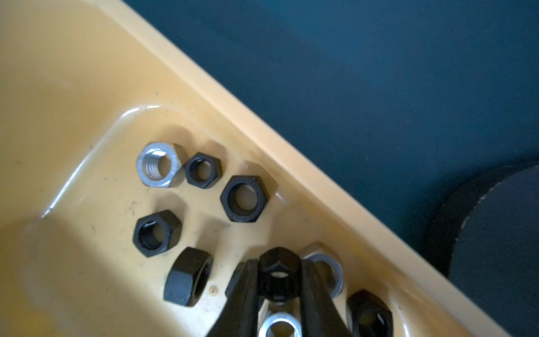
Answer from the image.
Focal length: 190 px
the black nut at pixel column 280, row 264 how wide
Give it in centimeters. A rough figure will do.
roughly 2 cm
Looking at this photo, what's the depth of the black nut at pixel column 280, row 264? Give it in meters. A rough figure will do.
The camera is 0.08 m from the black nut at pixel column 280, row 264.
